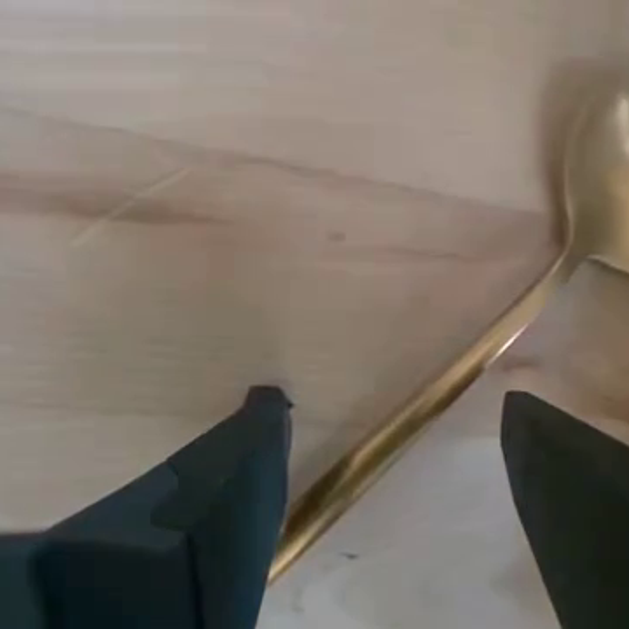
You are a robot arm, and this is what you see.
[request] Compute the displacement from the fingertips to the gold spoon located at x=608, y=210 in the end-effector frame.
A: right 3.8 cm, down 3.7 cm, forward 0.8 cm B: right 3.8 cm, up 3.7 cm, forward 0.8 cm C: left 3.8 cm, up 3.7 cm, forward 0.8 cm D: left 3.8 cm, down 3.7 cm, forward 0.8 cm
[reply] B
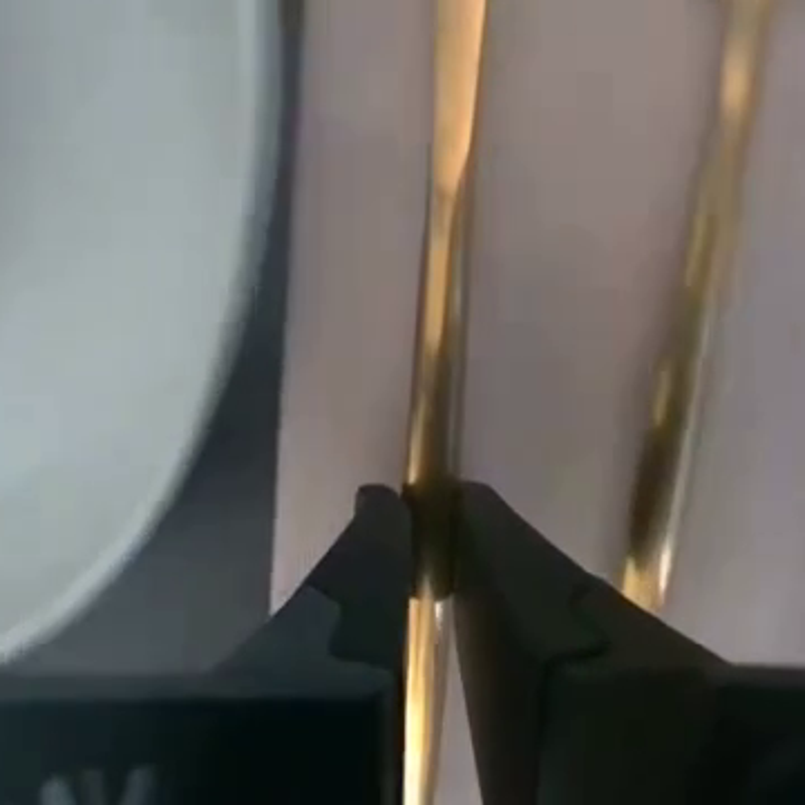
[request] Compute the displacement from the fingertips to the napkin located at x=564, y=267 in the end-effector frame.
A: right 1.8 cm, up 3.8 cm, forward 0.7 cm B: right 1.8 cm, down 3.8 cm, forward 0.7 cm
[reply] A
